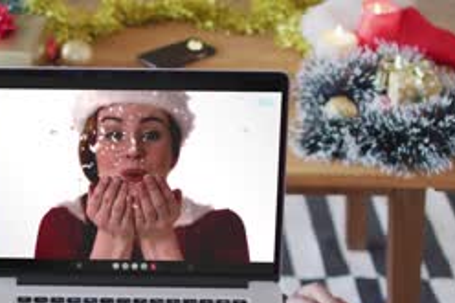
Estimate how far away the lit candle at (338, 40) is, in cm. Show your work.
Edges: (317, 40), (357, 40)
True size ≈ 5.9 cm
Size in pixels = 357 - 317 = 40 px
Focal length ≈ 1090 px
Depth = focal length * true size / size in pixels = 1090 * 5.9 / 40 = 160.8 cm
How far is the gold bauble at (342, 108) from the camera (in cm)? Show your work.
Edges: (323, 108), (357, 108)
True size ≈ 4.6 cm
Size in pixels = 357 - 323 = 34 px
Depth = focal length * true size / size in pixels = 1090 * 4.6 / 34 = 147.5 cm
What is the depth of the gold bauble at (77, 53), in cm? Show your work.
Edges: (60, 52), (93, 52)
True size ≈ 5.0 cm
Size in pixels = 93 - 60 = 33 px
Depth = focal length * true size / size in pixels = 1090 * 5.0 / 33 = 165.2 cm
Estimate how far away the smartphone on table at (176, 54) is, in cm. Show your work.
Edges: (143, 65), (211, 44)
True size ≈ 11.3 cm
Size in pixels = sqrt((211 - 143)^2 + (65 - 44)^2) = 71 px
Depth = focal length * true size / size in pixels = 1090 * 11.3 / 71 = 173.5 cm
